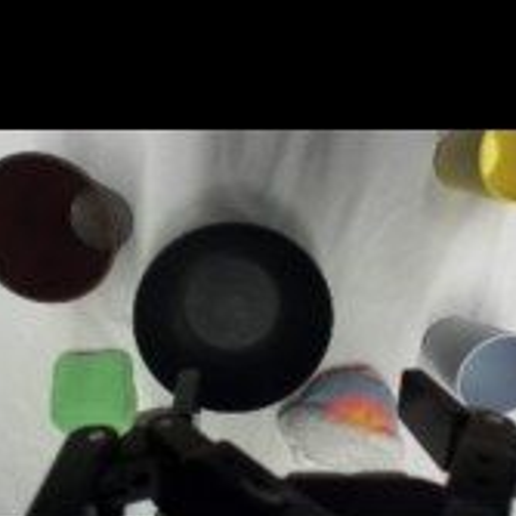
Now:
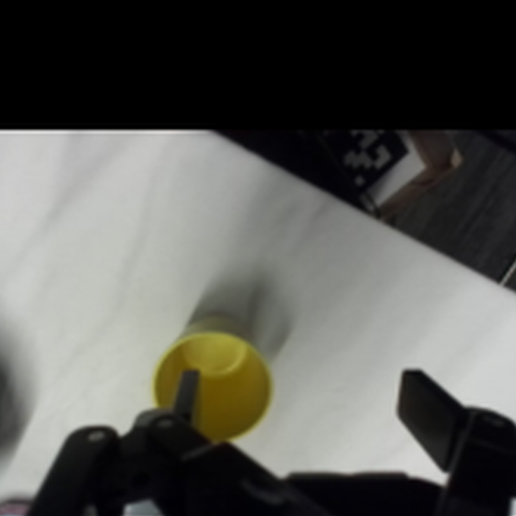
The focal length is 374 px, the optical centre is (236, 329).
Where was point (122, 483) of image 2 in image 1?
on the gripper
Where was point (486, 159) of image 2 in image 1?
out of view
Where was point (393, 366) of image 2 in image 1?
out of view
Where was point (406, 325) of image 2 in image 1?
out of view
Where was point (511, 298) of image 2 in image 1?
out of view
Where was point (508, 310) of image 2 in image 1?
out of view
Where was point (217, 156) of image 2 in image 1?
out of view
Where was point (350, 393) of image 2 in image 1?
out of view
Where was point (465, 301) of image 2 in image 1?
out of view
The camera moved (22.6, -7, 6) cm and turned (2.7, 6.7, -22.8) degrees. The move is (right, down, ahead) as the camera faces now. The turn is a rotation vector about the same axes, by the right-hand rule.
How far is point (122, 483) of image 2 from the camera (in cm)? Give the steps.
Same point in image 1: it moves with the camera, so can't triangulate
Depth ≈ 9.6 cm
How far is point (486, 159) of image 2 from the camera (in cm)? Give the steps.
Same point in image 1: out of view, so can't triangulate
Depth ≈ 120.1 cm
